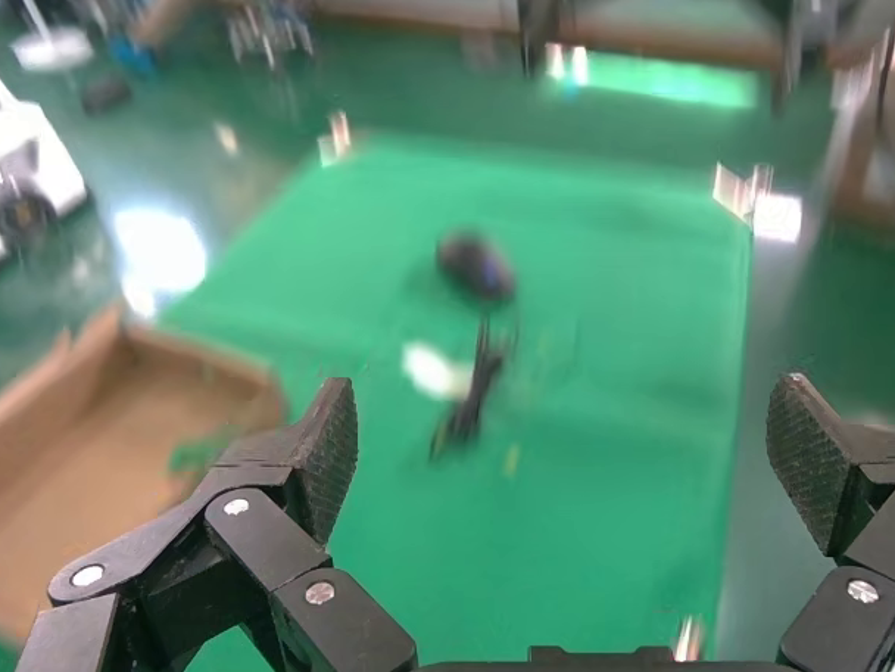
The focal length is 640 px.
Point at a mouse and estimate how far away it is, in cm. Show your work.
Location: (473, 264)
Opposite edges: (461, 286), (495, 249)
Span in pixels = sqrt((495 - 461)^2 + (286 - 249)^2) = 50 px
Physical span: about 5.0 cm
Distance = focal length * physical span / span in pixels = 640 * 5.0 / 50 = 64.0 cm
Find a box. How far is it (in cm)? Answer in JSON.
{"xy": [43, 479], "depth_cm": 47.5}
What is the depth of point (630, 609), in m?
0.419
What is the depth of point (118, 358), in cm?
52.7
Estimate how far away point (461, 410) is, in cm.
52.6
